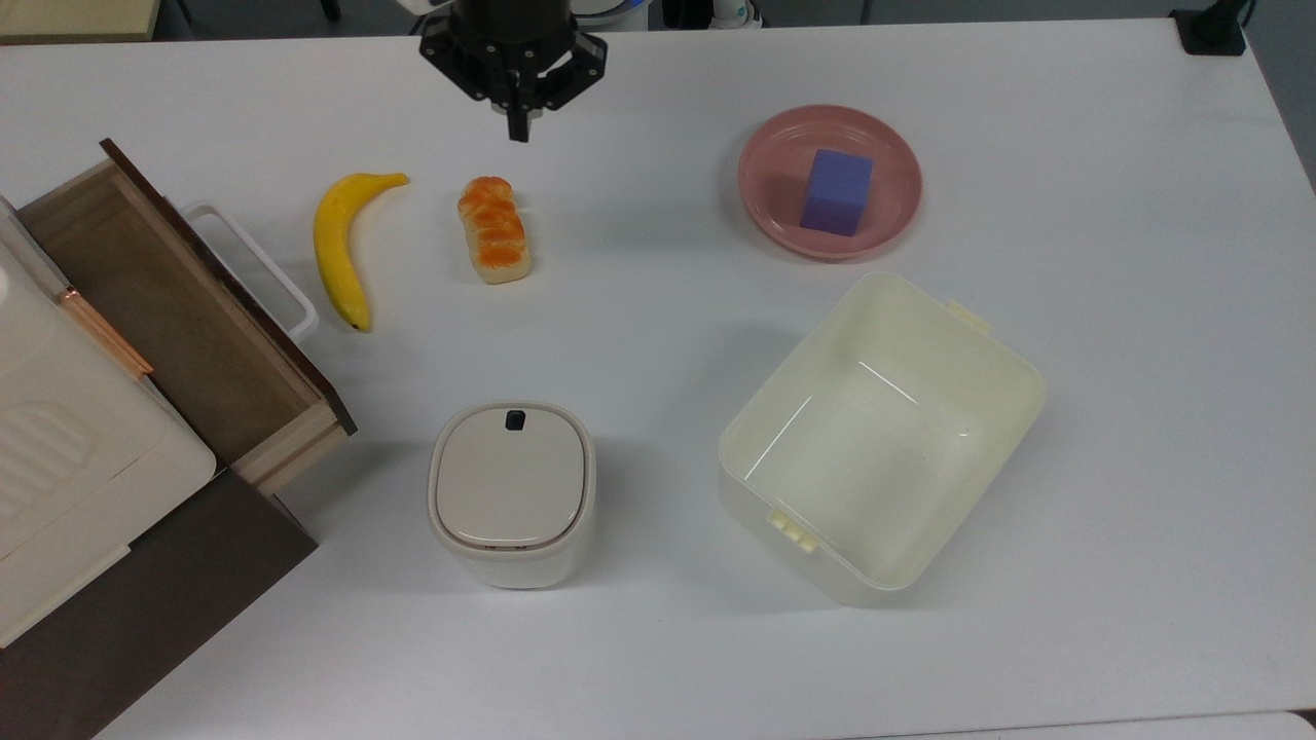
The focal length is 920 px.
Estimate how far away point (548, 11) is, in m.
0.559
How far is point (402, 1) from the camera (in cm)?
48.9
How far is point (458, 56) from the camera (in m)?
0.633
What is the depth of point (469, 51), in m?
0.614
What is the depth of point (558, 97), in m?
0.646
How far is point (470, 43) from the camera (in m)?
0.607
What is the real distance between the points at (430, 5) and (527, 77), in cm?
13.2
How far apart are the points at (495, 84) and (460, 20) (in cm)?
6.8
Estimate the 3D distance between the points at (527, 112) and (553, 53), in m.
0.071
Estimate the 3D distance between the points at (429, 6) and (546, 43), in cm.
11.7
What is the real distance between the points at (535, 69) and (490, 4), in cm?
7.9
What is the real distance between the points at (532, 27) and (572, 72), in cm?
6.6
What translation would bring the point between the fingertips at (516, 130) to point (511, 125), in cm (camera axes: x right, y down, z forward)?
-0.1, 0.1, -1.7
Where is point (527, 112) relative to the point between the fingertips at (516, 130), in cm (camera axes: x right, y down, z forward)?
1.3, -0.5, -3.0
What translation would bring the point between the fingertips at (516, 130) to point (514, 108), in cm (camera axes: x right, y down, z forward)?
0.4, -0.6, -3.6
